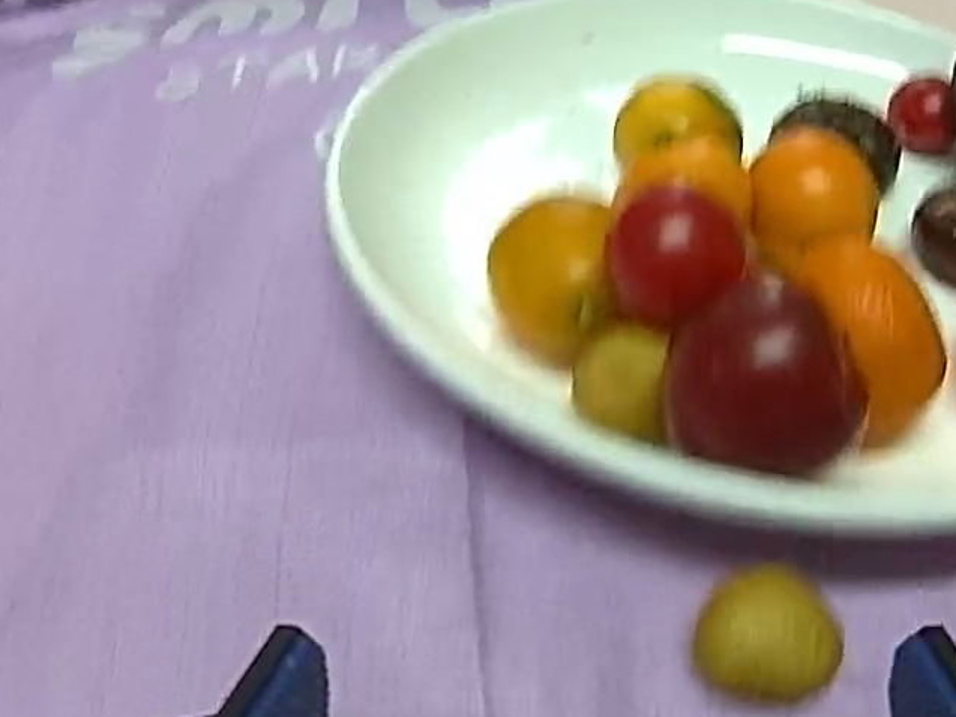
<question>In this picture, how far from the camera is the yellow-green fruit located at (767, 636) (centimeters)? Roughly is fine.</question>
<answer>16cm</answer>
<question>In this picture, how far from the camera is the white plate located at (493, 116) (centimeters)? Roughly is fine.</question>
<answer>29cm</answer>
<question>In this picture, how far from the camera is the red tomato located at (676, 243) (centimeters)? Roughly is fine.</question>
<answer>18cm</answer>
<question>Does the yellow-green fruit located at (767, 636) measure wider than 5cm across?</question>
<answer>No</answer>
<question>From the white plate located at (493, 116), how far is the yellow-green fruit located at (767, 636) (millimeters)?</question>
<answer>198mm</answer>
